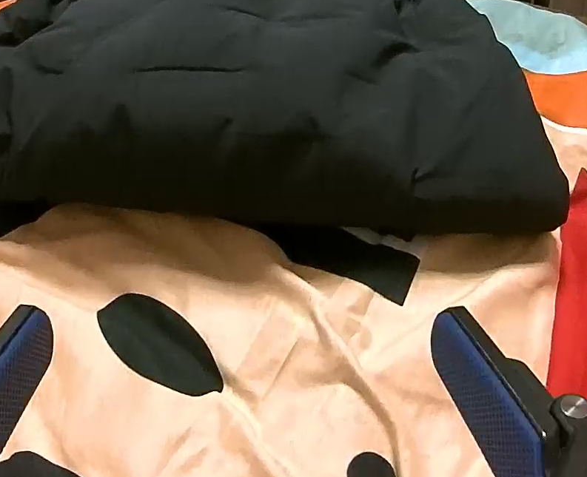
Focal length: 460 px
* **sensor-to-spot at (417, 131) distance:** 26 cm
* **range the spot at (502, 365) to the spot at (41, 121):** 31 cm
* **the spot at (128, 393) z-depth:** 23 cm
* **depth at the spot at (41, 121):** 28 cm
